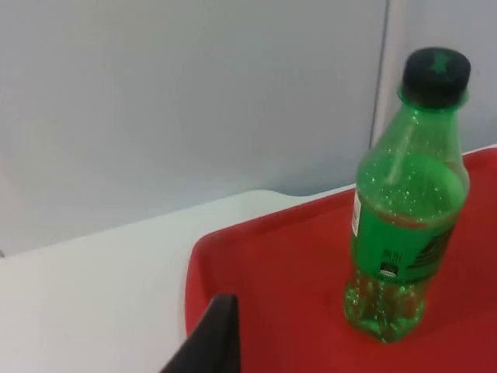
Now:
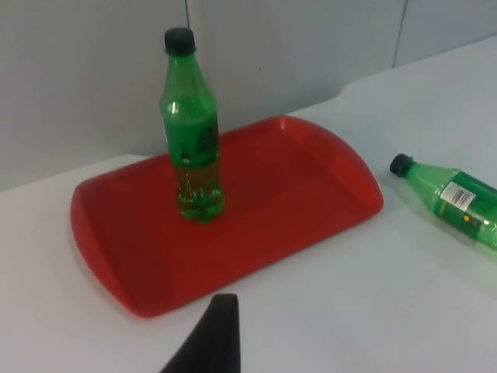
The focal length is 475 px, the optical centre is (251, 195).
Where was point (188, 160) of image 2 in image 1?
[392, 274]
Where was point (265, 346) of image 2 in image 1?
out of view
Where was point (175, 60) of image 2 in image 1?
[416, 116]
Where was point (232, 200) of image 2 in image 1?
[432, 303]
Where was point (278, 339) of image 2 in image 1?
out of view
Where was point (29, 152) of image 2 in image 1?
[138, 186]
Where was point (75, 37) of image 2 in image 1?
[216, 29]
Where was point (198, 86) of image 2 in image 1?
[446, 161]
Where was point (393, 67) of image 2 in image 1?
out of view
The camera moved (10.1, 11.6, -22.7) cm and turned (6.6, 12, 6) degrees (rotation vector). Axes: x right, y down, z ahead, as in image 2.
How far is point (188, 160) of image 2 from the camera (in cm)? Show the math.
In image 1: (392, 274)
Lens distortion: small
With the camera's turn undone = (392, 274) rotated by (-6.6, -12, -6) degrees = (301, 317)
Disparity in y = 317 − 160 = 157 px
Pixels from centre = 317 − 195 = 122 px
Depth = (focal length × move down − pixels from centre × move ahead) ÷ disparity = (475 × 11.6 − 122 × (-22.7)) ÷ 157 = (5510 − (-2769.4)) ÷ 157 = 8279.4 ÷ 157 = 52.7 cm
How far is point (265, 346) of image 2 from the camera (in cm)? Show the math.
In image 1: out of view, so can't triangulate
Depth by eye ≈ 47.8 cm
